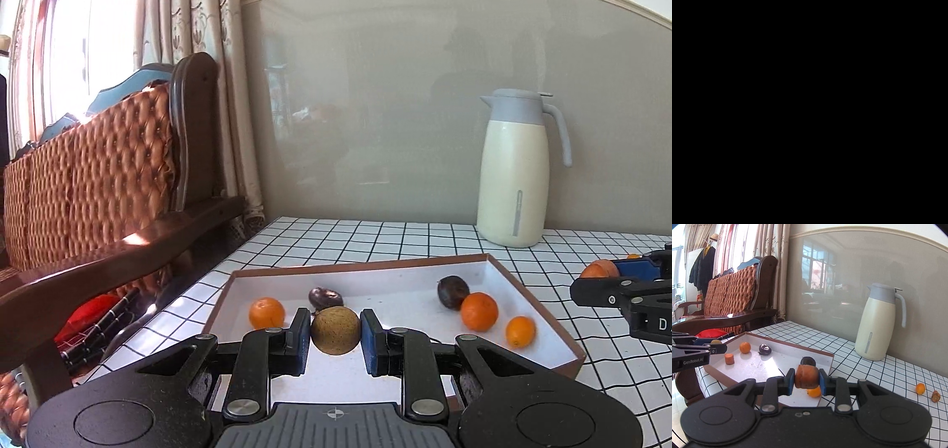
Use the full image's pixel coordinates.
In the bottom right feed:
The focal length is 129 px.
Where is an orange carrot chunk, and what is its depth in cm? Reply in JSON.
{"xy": [807, 378], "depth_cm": 12.0}
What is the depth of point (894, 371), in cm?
36.6
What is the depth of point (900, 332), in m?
0.435
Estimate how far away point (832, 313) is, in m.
0.618
